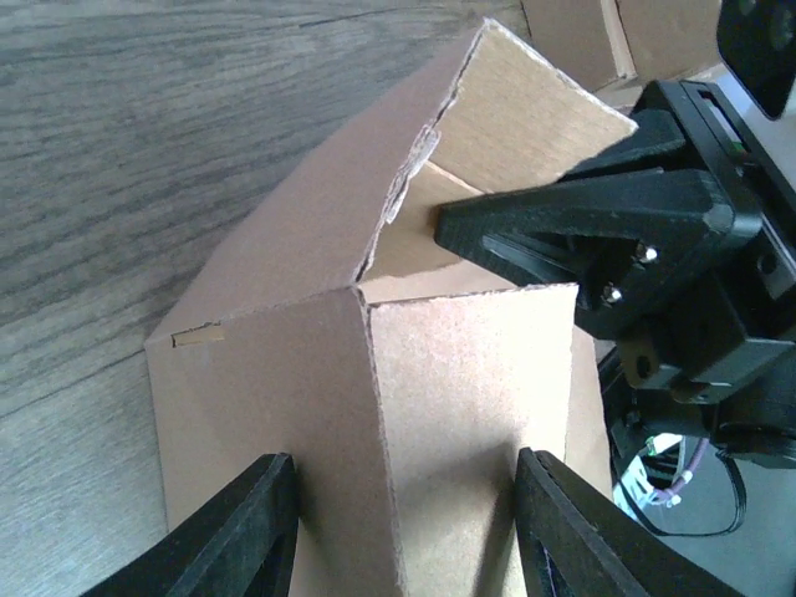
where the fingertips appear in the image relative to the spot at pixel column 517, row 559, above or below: above
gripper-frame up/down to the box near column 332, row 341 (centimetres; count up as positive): 3
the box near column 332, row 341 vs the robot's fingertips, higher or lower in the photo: higher
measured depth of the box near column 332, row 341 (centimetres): 8
